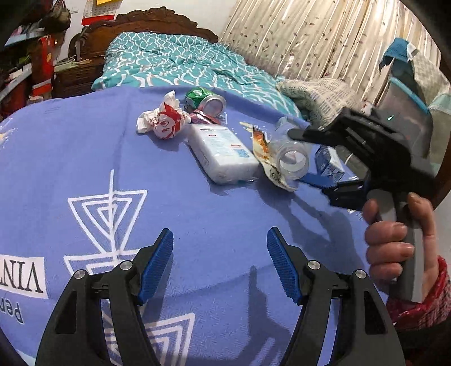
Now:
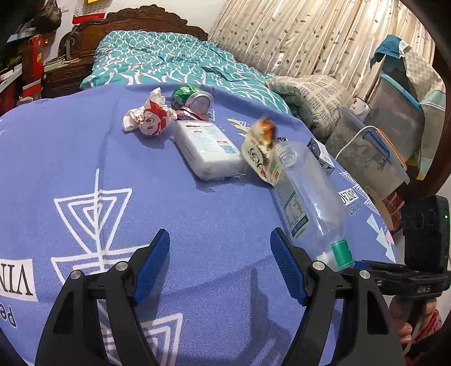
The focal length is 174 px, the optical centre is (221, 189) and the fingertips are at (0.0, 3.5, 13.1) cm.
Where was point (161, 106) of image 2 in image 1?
[176, 109]
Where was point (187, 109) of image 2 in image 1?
[200, 112]
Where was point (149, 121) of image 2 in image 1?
[163, 124]
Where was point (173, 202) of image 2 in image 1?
[187, 205]
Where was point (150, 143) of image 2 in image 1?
[164, 145]
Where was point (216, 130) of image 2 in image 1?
[230, 134]
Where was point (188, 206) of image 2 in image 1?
[201, 209]
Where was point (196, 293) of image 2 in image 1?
[210, 293]
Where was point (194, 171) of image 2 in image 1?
[208, 174]
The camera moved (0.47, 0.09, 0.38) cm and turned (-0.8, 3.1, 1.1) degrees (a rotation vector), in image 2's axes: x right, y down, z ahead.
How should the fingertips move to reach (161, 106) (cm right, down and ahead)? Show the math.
In image 1: (176, 109)
Lens distortion: too large to triangulate
Depth: about 19.3 cm
Right of the camera: about -7.6 cm
Down from the camera: about -10.6 cm
From the fingertips = (right, down, depth) - fingertips = (-7.6, -10.6, 19.3) - (0.0, 3.5, 13.1) = (-7.6, -14.1, 6.2) cm
If I closed now, would that point be between the fingertips? no
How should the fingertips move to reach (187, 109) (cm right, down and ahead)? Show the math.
In image 1: (200, 112)
Lens distortion: small
With the camera's turn undone = (200, 112) rotated by (0.8, -3.1, -1.1) degrees = (189, 109)
Shift in x = 189 - 187 = 2 px, too small to triangulate
Depth: about 30.6 cm
Right of the camera: about -6.6 cm
Down from the camera: about -15.6 cm
From the fingertips = (right, down, depth) - fingertips = (-6.6, -15.6, 30.6) - (0.0, 3.5, 13.1) = (-6.6, -19.1, 17.5) cm
If I closed now, would that point be between the fingertips? no
